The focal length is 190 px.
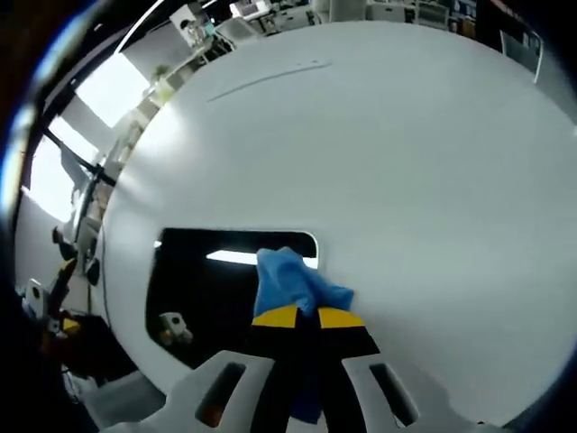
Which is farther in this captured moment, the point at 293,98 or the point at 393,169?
the point at 293,98

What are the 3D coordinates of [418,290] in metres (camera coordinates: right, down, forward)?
(0.089, 0.052, 0.115)

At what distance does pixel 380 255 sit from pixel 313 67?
356 millimetres

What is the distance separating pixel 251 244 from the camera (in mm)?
166

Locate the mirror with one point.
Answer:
[207,289]

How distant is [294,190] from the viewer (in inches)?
7.06

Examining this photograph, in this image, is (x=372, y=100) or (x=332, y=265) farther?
(x=372, y=100)

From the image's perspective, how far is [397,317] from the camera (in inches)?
4.46

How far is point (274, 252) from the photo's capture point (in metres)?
0.12

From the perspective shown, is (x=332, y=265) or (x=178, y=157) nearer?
(x=332, y=265)

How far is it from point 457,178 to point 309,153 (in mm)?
155

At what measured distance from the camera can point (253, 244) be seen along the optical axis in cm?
16.6

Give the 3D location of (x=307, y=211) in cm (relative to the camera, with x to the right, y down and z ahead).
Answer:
(0.8, -0.9, 16.7)

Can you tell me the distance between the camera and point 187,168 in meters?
0.26

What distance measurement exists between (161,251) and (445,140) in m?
0.37

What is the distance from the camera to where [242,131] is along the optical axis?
24.8 centimetres

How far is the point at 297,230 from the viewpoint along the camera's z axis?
0.16m

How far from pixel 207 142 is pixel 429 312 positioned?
1.176 feet

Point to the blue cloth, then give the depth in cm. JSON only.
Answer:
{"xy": [293, 280], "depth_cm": 11.1}
